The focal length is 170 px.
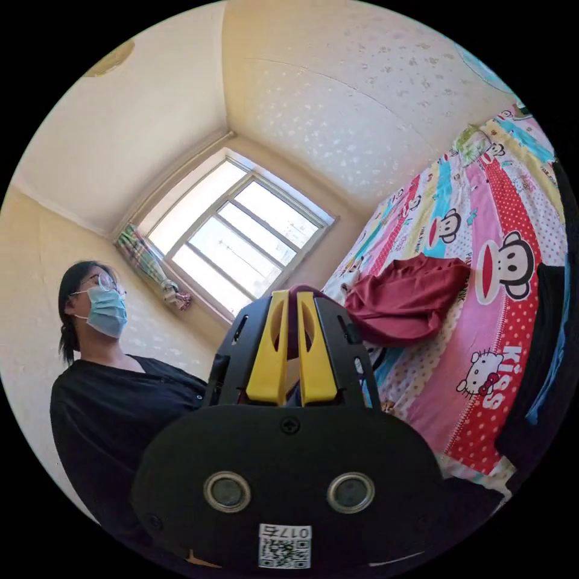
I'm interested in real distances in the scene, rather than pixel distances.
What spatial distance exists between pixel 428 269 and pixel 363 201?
1.506 meters

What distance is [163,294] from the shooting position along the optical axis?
140.6cm

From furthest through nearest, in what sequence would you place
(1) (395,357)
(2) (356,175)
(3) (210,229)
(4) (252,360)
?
(3) (210,229), (2) (356,175), (1) (395,357), (4) (252,360)

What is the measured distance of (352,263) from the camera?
1017 millimetres

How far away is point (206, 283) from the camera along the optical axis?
1.661 metres

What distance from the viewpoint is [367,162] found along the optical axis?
1091 millimetres

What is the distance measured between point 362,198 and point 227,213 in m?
1.492

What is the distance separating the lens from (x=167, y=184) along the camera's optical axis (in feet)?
4.471

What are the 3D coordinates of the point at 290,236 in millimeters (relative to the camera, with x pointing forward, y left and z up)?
(1830, -3, 659)

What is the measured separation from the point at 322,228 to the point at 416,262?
153.9 cm

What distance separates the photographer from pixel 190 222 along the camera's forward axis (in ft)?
5.513

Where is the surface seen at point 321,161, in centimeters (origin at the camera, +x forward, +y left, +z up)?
(136.2, -31.4, 131.9)

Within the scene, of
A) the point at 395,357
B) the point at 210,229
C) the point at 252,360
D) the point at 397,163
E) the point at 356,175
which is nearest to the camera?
the point at 252,360

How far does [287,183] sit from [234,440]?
79.91 inches

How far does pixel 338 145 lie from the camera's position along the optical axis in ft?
3.559

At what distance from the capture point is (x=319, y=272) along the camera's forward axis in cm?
166.1

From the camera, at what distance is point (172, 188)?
4.666 ft

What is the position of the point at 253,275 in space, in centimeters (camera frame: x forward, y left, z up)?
(173.1, 38.1, 20.5)

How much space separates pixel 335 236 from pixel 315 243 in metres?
0.227

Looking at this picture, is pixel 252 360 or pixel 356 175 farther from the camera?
pixel 356 175

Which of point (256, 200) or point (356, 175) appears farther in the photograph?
point (256, 200)

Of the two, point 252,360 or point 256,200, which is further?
point 256,200

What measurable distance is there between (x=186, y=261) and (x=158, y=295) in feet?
1.571
